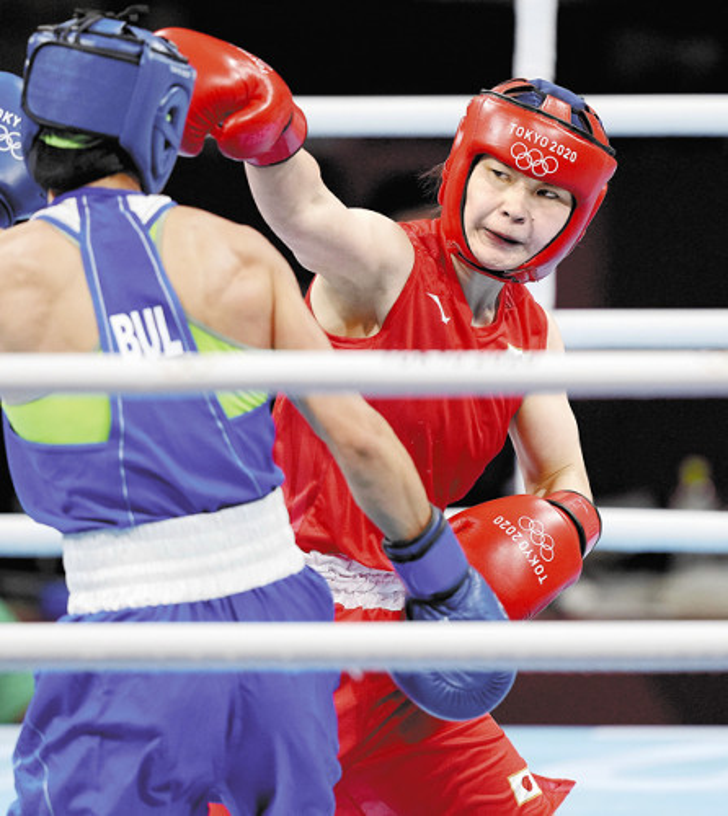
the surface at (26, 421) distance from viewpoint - 2.33m
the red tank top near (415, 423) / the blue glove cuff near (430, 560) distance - 0.47m
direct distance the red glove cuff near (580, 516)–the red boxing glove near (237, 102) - 0.74m
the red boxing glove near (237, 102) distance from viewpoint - 2.71m
